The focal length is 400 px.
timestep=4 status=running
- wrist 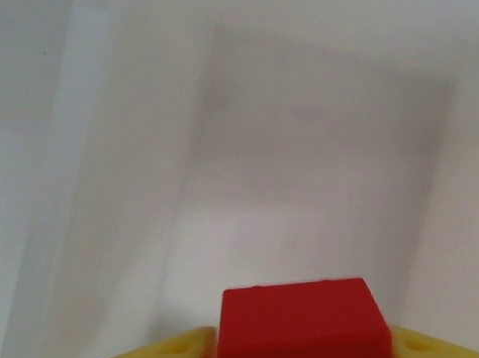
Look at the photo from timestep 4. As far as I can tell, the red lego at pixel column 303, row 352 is 7.6 cm from the camera.
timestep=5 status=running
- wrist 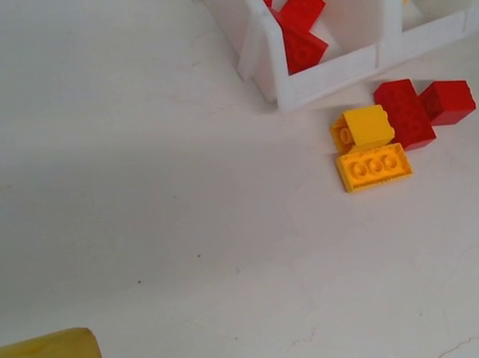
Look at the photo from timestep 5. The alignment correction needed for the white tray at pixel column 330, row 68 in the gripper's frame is 2.9 cm to the right and 2.9 cm up.
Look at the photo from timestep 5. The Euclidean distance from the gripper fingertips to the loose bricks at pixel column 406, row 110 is 30.6 cm.
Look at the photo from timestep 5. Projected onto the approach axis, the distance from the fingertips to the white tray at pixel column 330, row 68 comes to 26.6 cm.
